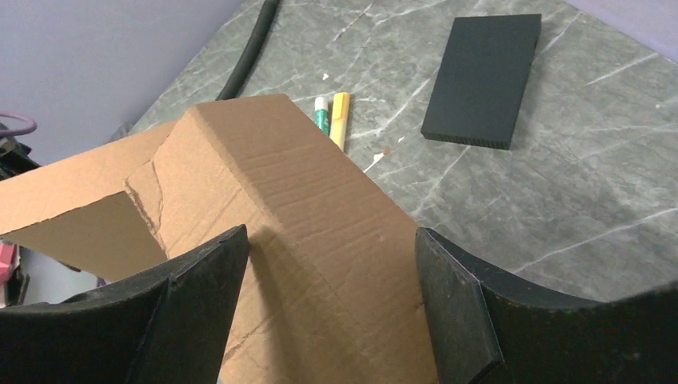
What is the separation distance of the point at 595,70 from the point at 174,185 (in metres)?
0.42

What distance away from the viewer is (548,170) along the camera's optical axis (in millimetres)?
366

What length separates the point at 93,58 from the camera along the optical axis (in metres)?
0.67

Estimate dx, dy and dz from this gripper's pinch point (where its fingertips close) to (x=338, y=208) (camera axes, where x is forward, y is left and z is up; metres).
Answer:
(0.012, -0.003, 0.010)

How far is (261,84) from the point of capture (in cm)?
62.2

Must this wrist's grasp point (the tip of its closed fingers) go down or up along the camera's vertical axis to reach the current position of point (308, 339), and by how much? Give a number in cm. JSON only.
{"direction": "down", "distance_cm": 3.9}

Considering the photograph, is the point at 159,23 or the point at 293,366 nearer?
the point at 293,366

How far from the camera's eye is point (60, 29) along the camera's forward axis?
61.6 cm

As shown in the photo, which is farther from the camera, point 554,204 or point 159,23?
point 159,23

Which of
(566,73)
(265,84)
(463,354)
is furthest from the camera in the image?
(265,84)

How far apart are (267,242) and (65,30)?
0.74m

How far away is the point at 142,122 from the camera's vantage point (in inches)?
30.81

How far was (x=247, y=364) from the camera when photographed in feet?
0.48

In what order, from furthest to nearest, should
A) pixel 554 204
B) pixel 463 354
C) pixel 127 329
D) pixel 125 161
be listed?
1. pixel 554 204
2. pixel 125 161
3. pixel 463 354
4. pixel 127 329

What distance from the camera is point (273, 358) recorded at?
14.0 cm

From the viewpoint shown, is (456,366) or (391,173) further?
(391,173)

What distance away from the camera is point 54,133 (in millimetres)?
739

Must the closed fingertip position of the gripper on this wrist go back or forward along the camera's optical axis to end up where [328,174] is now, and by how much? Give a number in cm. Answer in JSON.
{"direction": "forward", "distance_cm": 2.6}

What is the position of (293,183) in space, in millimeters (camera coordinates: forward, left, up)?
(164, 24, 3)

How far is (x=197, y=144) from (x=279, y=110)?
0.05 metres

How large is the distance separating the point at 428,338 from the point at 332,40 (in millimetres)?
534

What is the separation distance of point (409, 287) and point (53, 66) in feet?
2.69

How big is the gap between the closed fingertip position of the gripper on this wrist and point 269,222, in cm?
2.7

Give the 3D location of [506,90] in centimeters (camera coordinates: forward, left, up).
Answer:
(38.5, -18.0, 11.1)

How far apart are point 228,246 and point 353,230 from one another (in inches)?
2.21

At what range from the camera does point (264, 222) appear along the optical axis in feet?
0.49

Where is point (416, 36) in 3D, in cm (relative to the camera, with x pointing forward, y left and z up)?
(49.1, -10.1, 21.9)
